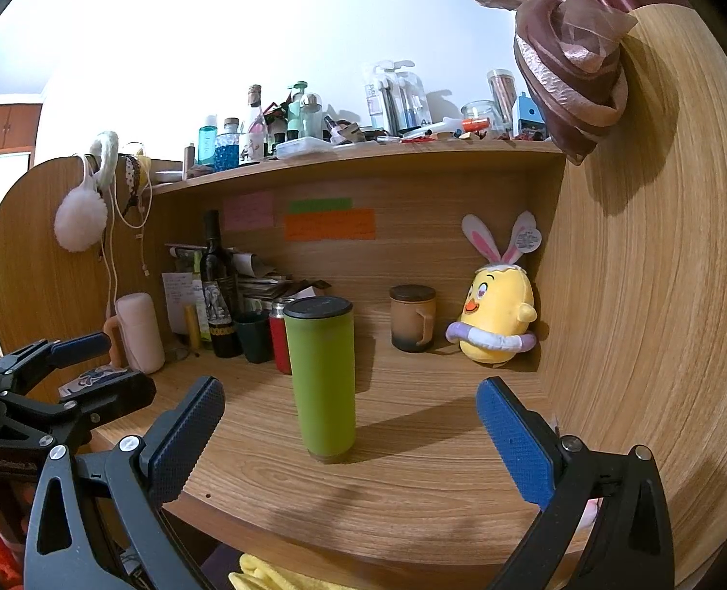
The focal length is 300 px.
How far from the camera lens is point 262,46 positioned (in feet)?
1.82

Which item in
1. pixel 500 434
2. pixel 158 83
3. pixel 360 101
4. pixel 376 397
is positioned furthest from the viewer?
pixel 158 83

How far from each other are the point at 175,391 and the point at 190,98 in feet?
2.64

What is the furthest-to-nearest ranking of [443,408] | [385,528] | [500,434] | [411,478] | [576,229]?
1. [443,408]
2. [576,229]
3. [411,478]
4. [385,528]
5. [500,434]

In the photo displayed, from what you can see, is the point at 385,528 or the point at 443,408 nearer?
the point at 385,528

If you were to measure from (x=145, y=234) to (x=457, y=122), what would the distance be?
0.64 meters

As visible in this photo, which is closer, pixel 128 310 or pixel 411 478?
pixel 411 478

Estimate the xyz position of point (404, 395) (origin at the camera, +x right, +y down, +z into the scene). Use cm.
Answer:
(6.3, 15.2, 43.5)

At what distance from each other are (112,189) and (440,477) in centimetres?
70.1

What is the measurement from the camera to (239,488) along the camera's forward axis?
0.815 ft

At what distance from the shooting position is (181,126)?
2.179 feet

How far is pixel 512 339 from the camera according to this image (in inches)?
16.54

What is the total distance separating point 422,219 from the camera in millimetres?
589

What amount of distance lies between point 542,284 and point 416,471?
37.0 cm

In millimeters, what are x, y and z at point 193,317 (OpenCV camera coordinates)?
(-370, 50, 580)

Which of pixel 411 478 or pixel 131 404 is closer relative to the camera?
pixel 131 404

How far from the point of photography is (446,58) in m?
0.49

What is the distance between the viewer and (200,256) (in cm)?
55.9

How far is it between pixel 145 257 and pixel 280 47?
618 millimetres

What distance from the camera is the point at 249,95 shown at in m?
0.43

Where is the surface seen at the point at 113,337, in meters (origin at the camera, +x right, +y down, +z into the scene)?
(-0.457, 0.077, 0.402)

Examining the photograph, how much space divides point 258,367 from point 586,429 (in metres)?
0.53

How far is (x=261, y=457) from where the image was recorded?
0.30 metres
